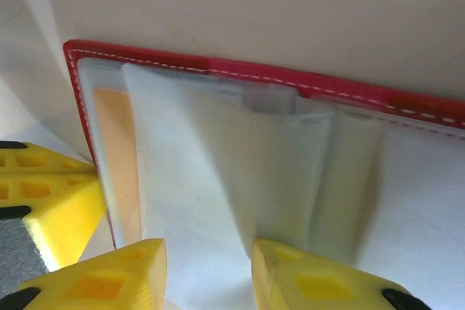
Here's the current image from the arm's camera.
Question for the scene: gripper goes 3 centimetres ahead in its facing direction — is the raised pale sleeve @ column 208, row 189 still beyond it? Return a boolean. False
